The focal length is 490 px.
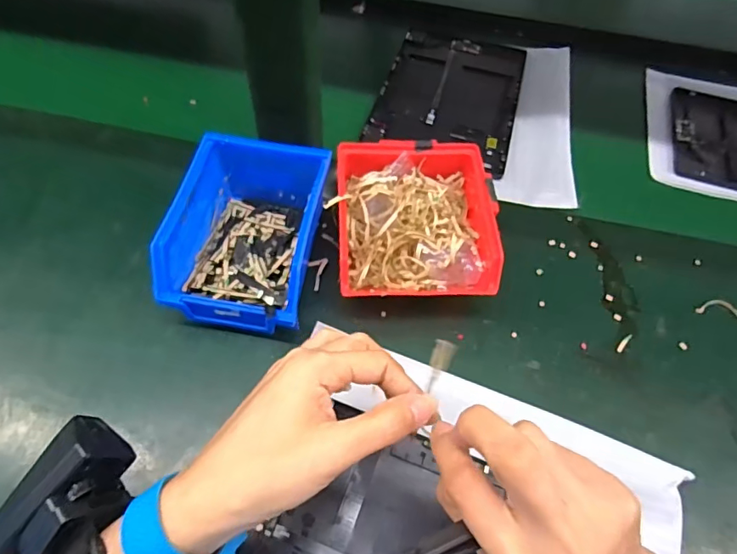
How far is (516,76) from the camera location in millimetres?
592

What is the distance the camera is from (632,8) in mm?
935

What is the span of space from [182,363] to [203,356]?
1.6 centimetres

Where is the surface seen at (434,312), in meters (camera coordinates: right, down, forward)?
(0.055, 0.029, 0.408)

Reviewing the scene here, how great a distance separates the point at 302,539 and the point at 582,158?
17.97 inches

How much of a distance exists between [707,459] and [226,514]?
1.111 feet

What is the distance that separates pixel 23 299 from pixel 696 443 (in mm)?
525

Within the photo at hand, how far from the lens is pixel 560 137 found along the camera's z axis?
0.523 meters

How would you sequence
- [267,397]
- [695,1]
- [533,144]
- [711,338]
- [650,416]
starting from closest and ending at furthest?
1. [267,397]
2. [650,416]
3. [711,338]
4. [533,144]
5. [695,1]

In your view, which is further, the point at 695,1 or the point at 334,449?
the point at 695,1

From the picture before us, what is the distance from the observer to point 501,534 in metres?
0.197

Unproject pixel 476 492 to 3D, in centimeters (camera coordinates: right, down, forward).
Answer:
(4.5, 9.0, 20.5)

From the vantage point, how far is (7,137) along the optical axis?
18.83 inches

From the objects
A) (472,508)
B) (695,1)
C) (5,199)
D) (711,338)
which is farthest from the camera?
(695,1)

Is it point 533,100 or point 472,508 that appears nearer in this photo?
point 472,508

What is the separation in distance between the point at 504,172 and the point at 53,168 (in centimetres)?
43.6

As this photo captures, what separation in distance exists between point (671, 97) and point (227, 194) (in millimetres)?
531

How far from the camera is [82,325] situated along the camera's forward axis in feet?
1.270

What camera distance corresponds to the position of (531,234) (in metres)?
0.453

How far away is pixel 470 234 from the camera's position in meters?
0.407

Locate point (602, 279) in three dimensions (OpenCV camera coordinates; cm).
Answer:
(20.6, 0.2, 43.4)

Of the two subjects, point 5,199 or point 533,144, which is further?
point 533,144

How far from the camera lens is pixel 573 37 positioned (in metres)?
1.021
